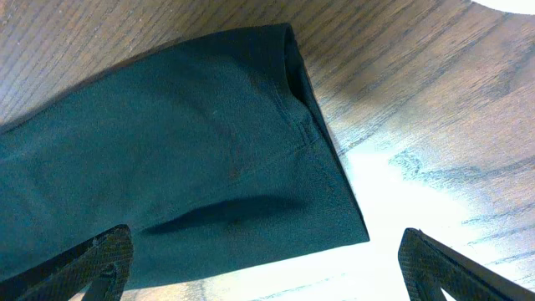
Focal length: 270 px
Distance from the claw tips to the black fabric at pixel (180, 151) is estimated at 8.7cm.
